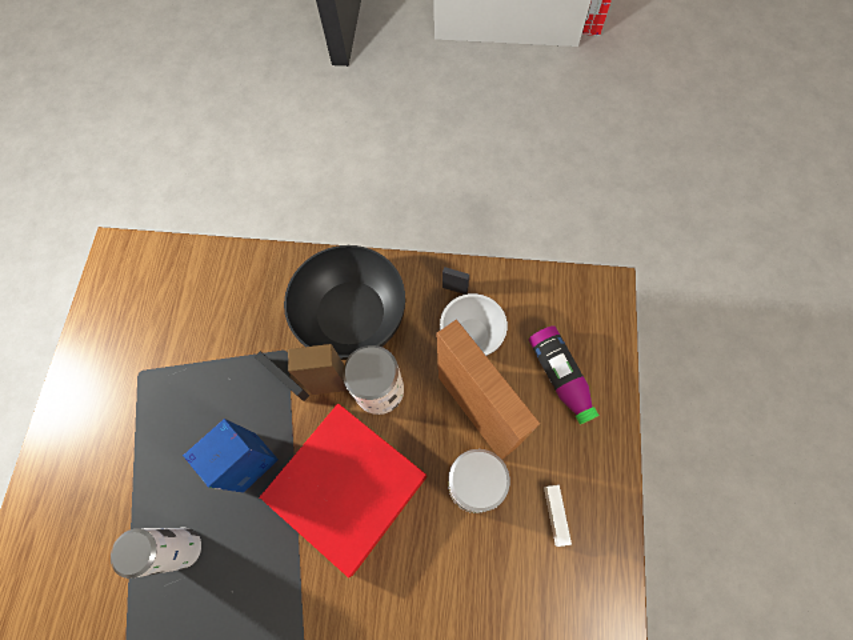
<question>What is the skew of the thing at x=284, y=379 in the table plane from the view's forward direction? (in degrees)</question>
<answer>45 deg.</answer>
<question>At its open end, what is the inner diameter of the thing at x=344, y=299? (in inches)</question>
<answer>6.8 inches.</answer>
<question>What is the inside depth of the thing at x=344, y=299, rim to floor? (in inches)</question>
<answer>2.2 inches.</answer>
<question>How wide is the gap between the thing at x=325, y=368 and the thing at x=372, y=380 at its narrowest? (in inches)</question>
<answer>0.3 inches.</answer>
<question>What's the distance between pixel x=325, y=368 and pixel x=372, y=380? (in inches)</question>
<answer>2.4 inches.</answer>
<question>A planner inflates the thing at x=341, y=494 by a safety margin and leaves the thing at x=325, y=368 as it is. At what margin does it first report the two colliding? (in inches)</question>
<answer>1.0 inches.</answer>
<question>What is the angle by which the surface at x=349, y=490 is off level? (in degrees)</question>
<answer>0 deg.</answer>
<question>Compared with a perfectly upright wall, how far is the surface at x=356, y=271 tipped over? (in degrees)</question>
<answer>50 deg.</answer>
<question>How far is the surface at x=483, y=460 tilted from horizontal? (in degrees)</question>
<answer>1 deg.</answer>
